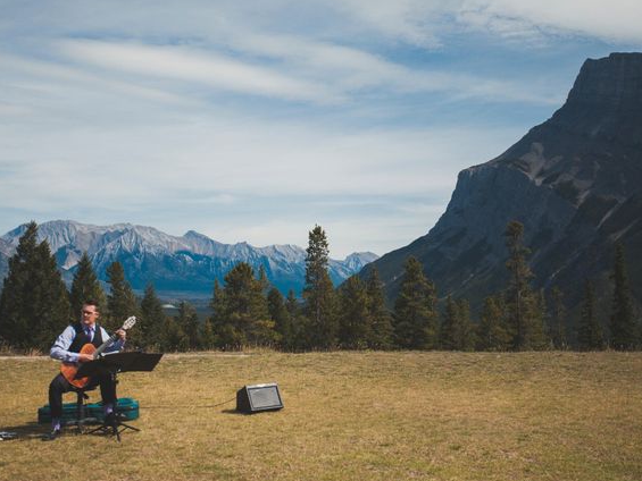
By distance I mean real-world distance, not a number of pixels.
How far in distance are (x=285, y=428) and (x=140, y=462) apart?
3.92 m

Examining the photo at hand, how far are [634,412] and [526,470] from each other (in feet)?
22.5

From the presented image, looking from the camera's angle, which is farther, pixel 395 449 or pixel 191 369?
pixel 191 369

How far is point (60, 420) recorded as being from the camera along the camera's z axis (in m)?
13.1

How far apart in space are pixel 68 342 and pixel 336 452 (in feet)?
20.8

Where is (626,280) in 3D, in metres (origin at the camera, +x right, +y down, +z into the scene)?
(39.53, 5.24, 76.40)

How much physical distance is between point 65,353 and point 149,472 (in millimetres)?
3992

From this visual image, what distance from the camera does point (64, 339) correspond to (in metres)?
12.9

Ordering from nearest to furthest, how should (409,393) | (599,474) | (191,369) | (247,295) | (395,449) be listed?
(599,474)
(395,449)
(409,393)
(191,369)
(247,295)

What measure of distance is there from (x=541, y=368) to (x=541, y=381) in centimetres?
325

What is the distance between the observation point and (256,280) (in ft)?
224

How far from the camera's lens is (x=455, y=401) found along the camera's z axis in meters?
17.5

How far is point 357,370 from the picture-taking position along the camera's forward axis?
79.7 feet

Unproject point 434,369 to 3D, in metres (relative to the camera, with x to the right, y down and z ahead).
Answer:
(4.69, 5.33, 24.40)

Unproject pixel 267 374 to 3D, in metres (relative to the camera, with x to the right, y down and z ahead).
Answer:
(-2.09, 5.28, 23.18)

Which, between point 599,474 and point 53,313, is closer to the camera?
point 599,474

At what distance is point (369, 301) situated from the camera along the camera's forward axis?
68369 millimetres

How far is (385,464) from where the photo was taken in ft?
34.4

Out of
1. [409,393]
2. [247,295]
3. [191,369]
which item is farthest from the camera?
[247,295]

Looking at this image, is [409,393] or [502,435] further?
[409,393]

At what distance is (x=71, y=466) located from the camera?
10.5 meters

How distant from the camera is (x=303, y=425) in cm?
1400

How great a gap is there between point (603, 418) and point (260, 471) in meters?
9.16
